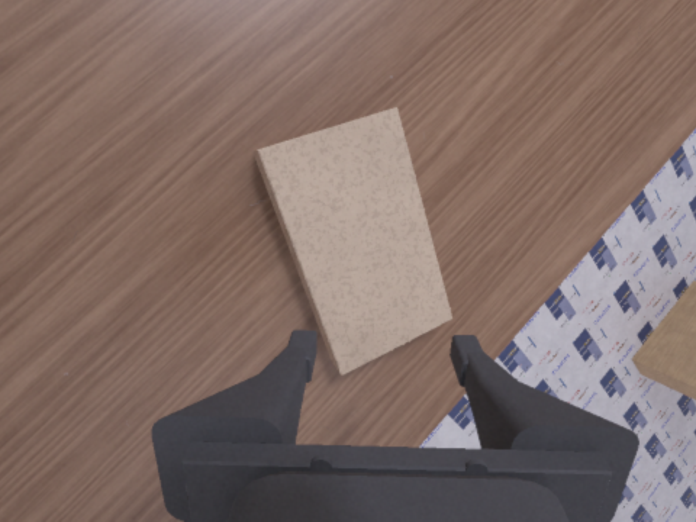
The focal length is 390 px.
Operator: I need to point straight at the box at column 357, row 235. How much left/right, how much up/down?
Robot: 0.012m to the left and 0.010m up, then it's aligned.
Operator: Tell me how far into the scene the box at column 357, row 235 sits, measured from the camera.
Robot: The camera is 0.235m from the box at column 357, row 235.
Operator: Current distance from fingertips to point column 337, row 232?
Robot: Distance is 0.098m.
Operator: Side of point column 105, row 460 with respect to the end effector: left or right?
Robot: Going by the photo, left.
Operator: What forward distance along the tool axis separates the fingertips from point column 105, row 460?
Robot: Around 0.047m to go.
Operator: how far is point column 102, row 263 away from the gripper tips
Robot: It's 0.165m.
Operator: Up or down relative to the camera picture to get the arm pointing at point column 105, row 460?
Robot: Direction: down.
